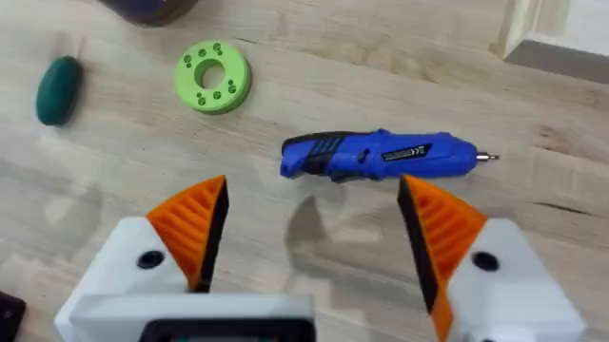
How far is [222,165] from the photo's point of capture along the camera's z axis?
414 millimetres

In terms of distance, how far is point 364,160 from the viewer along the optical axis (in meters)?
0.357

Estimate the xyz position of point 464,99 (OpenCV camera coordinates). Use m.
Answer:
(0.177, -0.075, 0.395)

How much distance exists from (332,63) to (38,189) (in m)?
0.398

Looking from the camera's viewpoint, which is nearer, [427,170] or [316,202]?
[427,170]

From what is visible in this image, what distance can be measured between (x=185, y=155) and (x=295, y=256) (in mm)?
180

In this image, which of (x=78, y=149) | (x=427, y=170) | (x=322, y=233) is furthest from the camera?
(x=78, y=149)

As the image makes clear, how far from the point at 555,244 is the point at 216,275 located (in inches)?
14.44

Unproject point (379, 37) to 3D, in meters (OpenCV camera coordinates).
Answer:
(0.084, -0.153, 0.416)

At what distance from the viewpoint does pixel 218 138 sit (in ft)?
1.375

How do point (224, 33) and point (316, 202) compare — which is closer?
point (316, 202)

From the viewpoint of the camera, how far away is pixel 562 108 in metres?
0.382

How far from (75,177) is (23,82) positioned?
0.505 ft

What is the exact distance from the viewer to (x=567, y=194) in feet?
1.211

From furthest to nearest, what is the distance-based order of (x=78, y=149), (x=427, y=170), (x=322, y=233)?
(x=78, y=149) → (x=322, y=233) → (x=427, y=170)

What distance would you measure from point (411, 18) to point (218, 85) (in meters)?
0.246

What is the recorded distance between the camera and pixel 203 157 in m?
0.418

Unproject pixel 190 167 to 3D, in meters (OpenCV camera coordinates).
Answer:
(-0.141, 0.002, 0.418)

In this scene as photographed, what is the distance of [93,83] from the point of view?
0.448 m

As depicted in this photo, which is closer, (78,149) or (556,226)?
(556,226)

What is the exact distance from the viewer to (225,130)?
42.0 cm

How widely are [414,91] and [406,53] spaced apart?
0.047 meters

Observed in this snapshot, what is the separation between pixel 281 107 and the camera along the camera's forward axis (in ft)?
1.366
